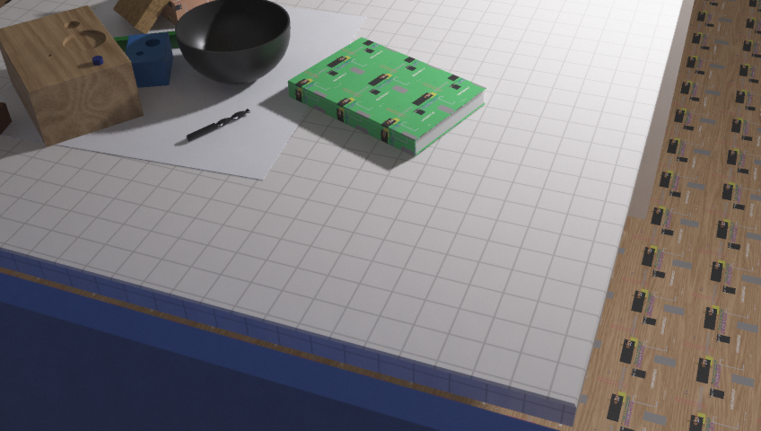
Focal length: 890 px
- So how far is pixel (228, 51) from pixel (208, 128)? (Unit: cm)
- Around 16 cm.
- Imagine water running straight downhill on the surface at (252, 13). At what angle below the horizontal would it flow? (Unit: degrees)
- Around 79°.
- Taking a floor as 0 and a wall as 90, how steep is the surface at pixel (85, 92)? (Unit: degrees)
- Around 90°.
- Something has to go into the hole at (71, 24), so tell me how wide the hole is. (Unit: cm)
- Around 2 cm.
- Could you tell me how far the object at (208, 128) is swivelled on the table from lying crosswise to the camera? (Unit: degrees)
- Around 40°.
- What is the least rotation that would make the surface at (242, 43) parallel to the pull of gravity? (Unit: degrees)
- Around 46°.
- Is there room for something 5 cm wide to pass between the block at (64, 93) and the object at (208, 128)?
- Yes.
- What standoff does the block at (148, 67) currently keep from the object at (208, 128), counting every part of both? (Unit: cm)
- Around 11 cm.
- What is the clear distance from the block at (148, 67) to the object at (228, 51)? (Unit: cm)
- Around 2 cm.
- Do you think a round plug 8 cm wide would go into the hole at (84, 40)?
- No.
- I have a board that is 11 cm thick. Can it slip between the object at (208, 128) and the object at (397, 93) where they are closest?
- No.
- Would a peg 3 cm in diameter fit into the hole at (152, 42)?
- No.
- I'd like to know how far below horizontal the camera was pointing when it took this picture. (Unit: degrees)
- Around 40°.
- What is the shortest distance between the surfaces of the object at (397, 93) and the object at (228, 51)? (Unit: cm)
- Around 3 cm.
